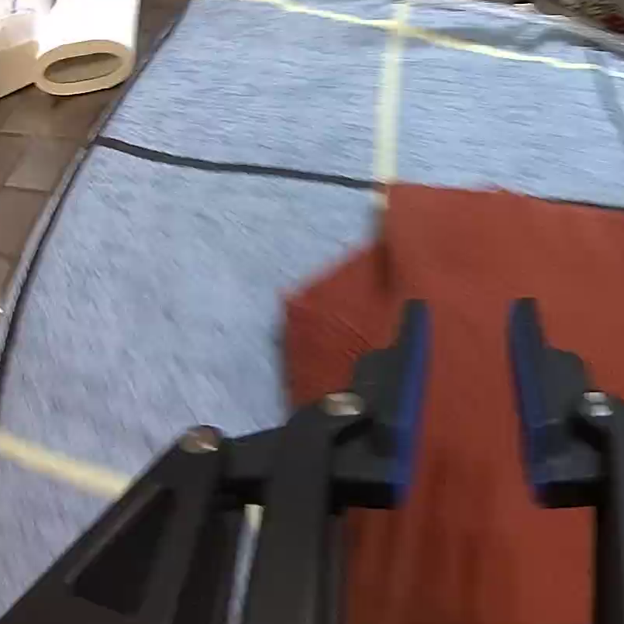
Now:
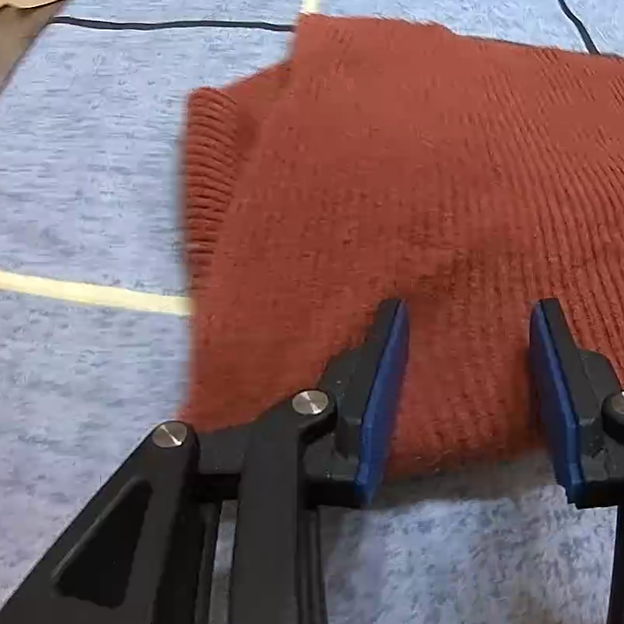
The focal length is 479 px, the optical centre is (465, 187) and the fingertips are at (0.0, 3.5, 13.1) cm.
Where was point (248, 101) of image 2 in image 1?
[345, 301]
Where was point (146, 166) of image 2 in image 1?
[240, 366]
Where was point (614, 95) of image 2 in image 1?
out of view
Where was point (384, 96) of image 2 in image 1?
[482, 295]
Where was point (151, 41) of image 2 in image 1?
[217, 189]
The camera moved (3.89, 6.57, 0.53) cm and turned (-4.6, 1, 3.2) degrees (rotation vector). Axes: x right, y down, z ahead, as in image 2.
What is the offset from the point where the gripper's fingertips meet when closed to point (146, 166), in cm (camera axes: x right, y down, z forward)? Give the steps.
Same point in image 1: (240, 366)
Lens distortion: too large to triangulate
Depth by eye ≈ 15.3 cm
Right of the camera ≈ -12.2 cm
Down from the camera ≈ -0.8 cm
Offset = (right, down, depth) - fingertips = (-12.2, -0.8, 15.3) - (0.0, 3.5, 13.1) = (-12.2, -4.3, 2.2) cm
Would the fingertips close on that exact spot? no
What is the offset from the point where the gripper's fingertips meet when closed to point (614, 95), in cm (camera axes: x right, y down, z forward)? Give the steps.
Same point in image 1: out of view, so can't triangulate
Depth by eye ≈ 23.1 cm
Right of the camera ≈ 7.5 cm
Down from the camera ≈ -4.6 cm
Offset = (right, down, depth) - fingertips = (7.5, -4.6, 23.1) - (0.0, 3.5, 13.1) = (7.5, -8.1, 10.0) cm
Would the fingertips close on that exact spot? no
